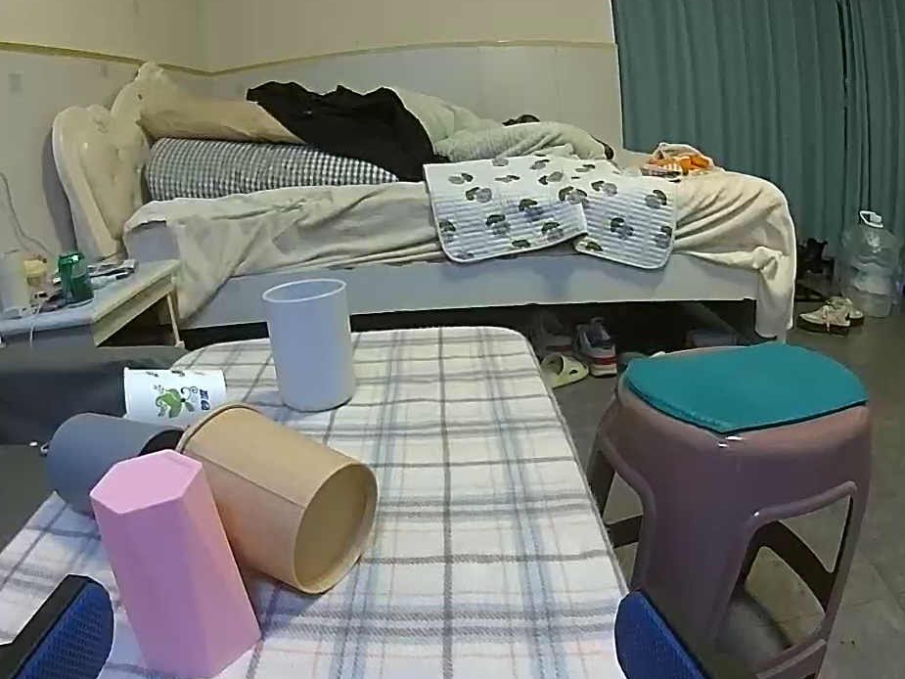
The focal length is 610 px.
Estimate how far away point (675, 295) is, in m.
1.505
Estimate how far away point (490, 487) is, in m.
0.386
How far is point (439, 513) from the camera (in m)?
0.367
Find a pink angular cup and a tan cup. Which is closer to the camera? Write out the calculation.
Pink angular cup: pixel (180, 583), depth ≈ 24.4 cm
Tan cup: pixel (294, 504), depth ≈ 27.9 cm
Comparison: 24.4 < 27.9
Answer: pink angular cup
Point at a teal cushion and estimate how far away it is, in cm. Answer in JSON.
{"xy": [767, 384], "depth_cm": 56.5}
